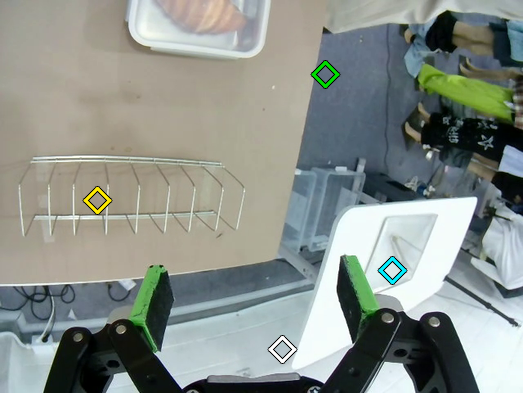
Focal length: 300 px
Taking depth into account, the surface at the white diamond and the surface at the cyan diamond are 0.93 m apart.
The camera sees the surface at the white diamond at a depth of 1.59 m.
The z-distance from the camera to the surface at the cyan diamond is 0.98 m.
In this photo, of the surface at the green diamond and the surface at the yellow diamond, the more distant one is the surface at the green diamond.
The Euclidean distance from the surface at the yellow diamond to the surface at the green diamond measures 1.50 m.
